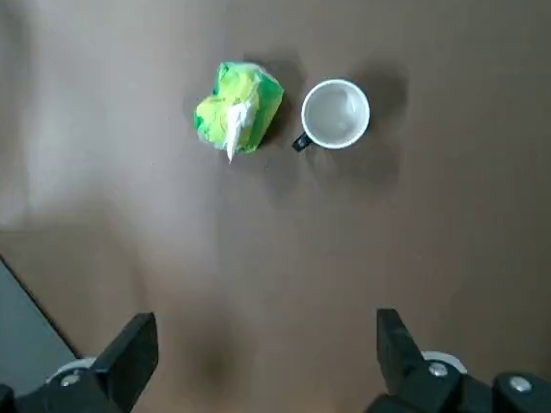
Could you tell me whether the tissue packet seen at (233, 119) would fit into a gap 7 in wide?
Yes.
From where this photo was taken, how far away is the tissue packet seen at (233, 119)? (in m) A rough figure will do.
0.53 m.
